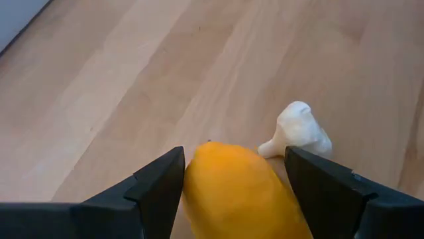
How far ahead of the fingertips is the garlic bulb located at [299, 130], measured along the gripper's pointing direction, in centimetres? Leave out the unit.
0.7

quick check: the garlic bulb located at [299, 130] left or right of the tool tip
right

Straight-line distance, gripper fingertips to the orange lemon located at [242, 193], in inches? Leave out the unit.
0.8

